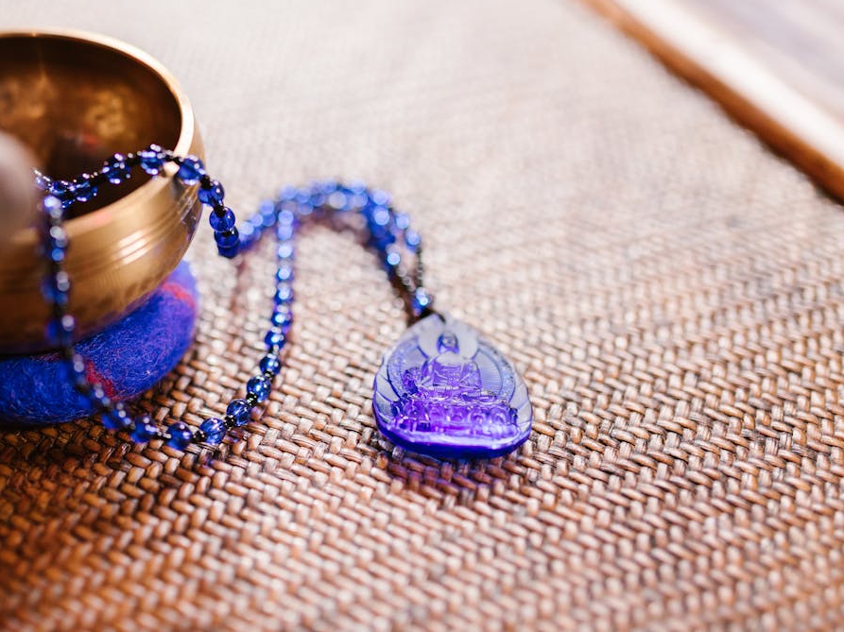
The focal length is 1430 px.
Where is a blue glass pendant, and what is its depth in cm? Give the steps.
Position in the image: (451, 394)
Endpoints: (384, 359), (529, 435)
Span in the image = √((529 - 384)² + (435 - 359)²) = 164 px
Physical span ≈ 4.8 cm
Distance from the camera = focal length × physical span / span in the image = 1430 × 4.8 / 164 = 41.9 cm
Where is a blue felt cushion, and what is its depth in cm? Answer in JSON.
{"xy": [46, 372], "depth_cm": 40.7}
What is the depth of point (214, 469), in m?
0.412
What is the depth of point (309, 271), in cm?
48.9
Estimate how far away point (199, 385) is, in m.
0.440
